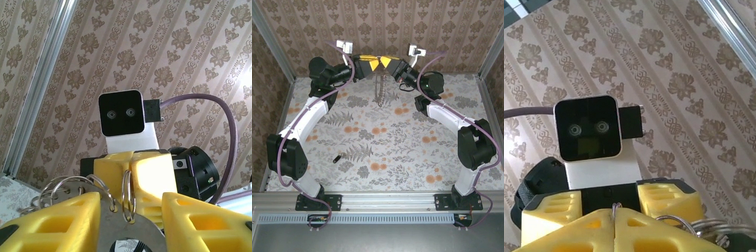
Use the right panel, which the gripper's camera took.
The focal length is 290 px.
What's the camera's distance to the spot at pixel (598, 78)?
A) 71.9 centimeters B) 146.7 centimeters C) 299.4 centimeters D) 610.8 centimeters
A) 71.9 centimeters
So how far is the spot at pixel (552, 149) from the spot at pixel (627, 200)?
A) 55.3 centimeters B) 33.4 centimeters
A) 55.3 centimeters
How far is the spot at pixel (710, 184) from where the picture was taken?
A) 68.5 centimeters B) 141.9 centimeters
A) 68.5 centimeters
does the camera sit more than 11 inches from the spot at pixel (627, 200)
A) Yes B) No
B) No
